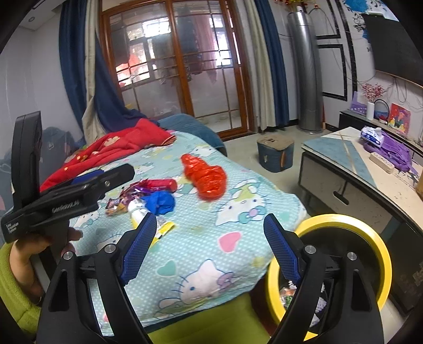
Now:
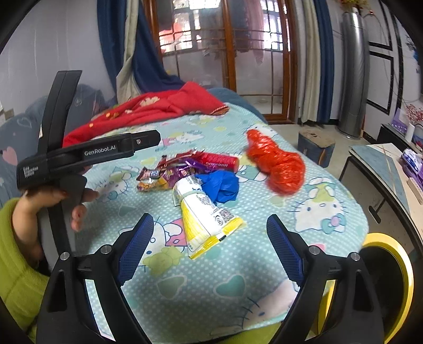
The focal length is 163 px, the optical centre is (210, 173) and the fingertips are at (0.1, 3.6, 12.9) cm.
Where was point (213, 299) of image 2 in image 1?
[156, 278]
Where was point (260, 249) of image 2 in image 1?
[185, 240]
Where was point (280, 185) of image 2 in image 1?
[202, 193]
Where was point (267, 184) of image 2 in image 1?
[198, 195]
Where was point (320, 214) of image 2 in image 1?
[239, 209]
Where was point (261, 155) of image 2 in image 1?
[192, 173]
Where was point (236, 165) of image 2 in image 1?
[174, 185]
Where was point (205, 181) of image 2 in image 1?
[147, 200]
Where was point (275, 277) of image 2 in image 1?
[197, 259]
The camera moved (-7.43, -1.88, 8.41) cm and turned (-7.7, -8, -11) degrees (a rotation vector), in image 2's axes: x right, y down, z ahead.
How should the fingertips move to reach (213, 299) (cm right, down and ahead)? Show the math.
Match in image 1: (156, 278)
Lens distortion: too large to triangulate
Depth by eye ~ 12.4 cm
Right of the camera ~ 0.4 cm
Down from the camera ~ 12.3 cm
Offset = (right, down, depth) - fingertips = (0.4, 12.3, 12.4) - (0.1, 3.6, 12.9) = (0.3, 8.7, -0.5) cm
Would closing now pinch that exact spot? no
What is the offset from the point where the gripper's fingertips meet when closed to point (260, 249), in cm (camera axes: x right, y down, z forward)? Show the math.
Match in image 1: (185, 240)
Lens distortion: too large to triangulate
Depth by eye ~ 15.9 cm
Right of the camera ~ 5.5 cm
Down from the camera ~ 8.3 cm
Offset = (right, down, depth) - fingertips = (5.5, 8.3, 15.9) - (0.1, 3.6, 12.9) = (5.4, 4.7, 3.0) cm
Would closing now pinch that exact spot? no
